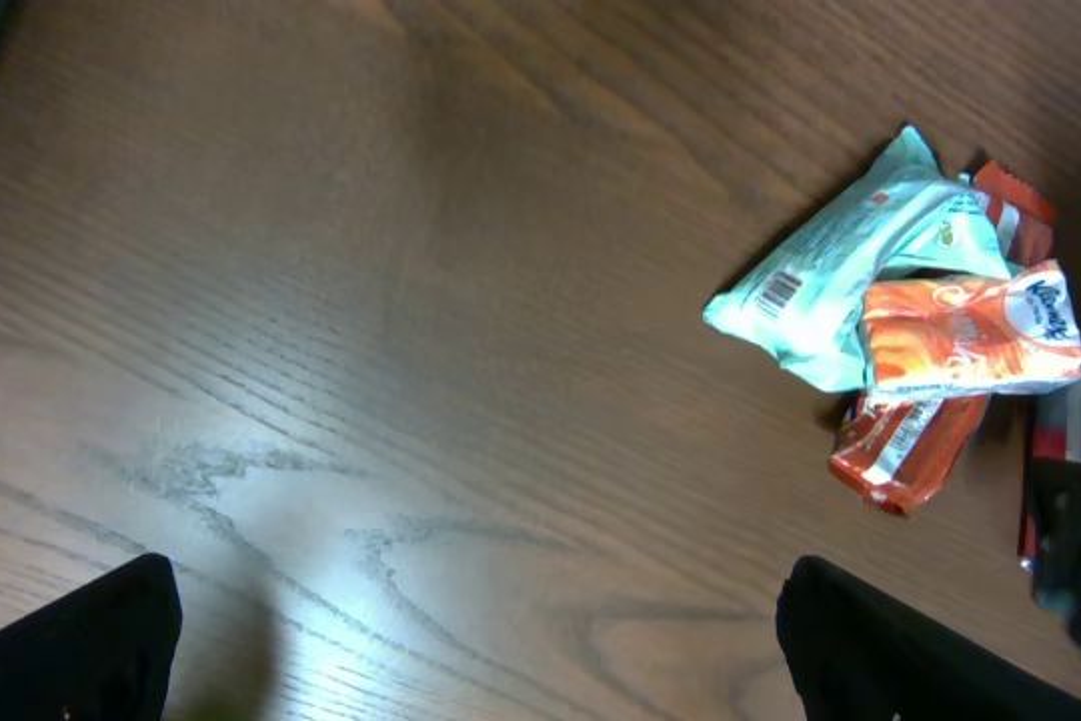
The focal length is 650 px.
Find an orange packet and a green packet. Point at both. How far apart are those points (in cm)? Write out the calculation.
Orange packet: at (967, 337), depth ≈ 26.2 cm
Green packet: at (905, 223), depth ≈ 26.3 cm
Gap in the image plane ≈ 5.3 cm
Depth gap = 26.3 - 26.2 = 0.1 cm
Total distance = √(gap in the image plane² + depth gap²) = √(5.3² + 0.1²) = 5.3 cm
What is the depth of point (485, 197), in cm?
28.6
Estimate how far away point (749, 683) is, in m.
0.348
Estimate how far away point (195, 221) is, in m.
0.273
